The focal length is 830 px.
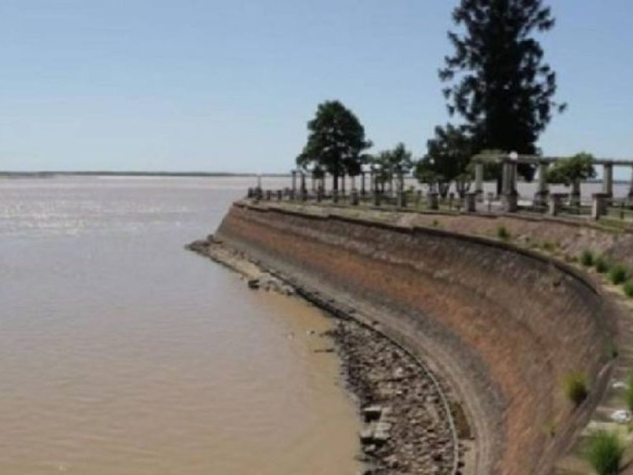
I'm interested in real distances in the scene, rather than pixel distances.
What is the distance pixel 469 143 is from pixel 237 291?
1628 cm

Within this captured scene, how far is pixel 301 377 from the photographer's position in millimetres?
23532

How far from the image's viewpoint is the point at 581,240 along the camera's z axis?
2126 centimetres

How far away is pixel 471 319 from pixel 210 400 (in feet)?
23.6

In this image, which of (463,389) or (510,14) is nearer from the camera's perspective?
(463,389)

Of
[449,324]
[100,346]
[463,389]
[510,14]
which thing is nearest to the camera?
[463,389]

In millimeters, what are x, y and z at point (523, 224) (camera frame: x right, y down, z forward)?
(6414, -405, 25772)

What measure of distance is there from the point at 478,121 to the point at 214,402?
96.2 feet

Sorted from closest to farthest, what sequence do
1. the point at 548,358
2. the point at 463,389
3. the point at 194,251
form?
the point at 548,358, the point at 463,389, the point at 194,251

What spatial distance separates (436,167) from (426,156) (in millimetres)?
1474

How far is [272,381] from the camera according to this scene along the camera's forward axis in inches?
925

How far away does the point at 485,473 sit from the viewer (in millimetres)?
13871

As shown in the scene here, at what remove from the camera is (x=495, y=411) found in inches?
657

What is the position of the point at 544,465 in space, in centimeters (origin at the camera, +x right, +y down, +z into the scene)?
(274, 273, 995)

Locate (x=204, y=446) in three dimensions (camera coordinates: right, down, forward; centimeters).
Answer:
(-242, 454, 1803)

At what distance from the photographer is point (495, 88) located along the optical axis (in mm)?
45080

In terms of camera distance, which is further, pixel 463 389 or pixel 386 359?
pixel 386 359

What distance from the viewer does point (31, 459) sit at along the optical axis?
17.1 m

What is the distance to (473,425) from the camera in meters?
16.8

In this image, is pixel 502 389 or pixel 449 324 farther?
pixel 449 324

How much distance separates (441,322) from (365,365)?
2.57 meters

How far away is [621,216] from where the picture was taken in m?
23.1

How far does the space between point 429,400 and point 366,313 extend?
1118 cm
